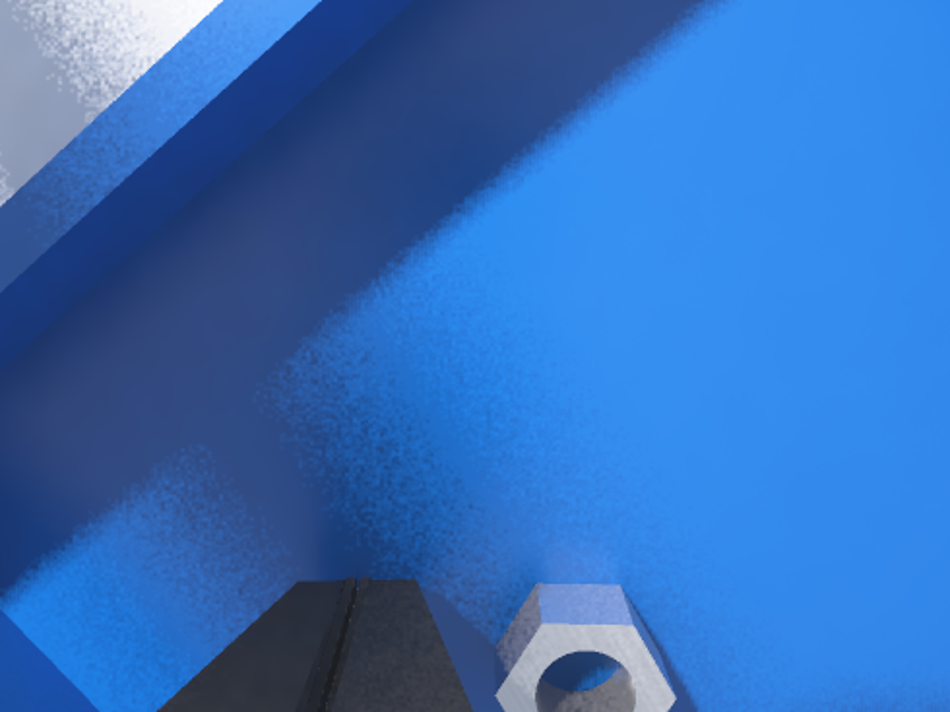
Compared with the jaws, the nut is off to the right.
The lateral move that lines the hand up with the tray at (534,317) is 3.0 centimetres right.
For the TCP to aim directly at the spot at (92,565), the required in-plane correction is 4.9 centimetres left and 0.3 centimetres up.
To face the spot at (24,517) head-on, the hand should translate 6.1 centimetres left and 1.2 centimetres up.
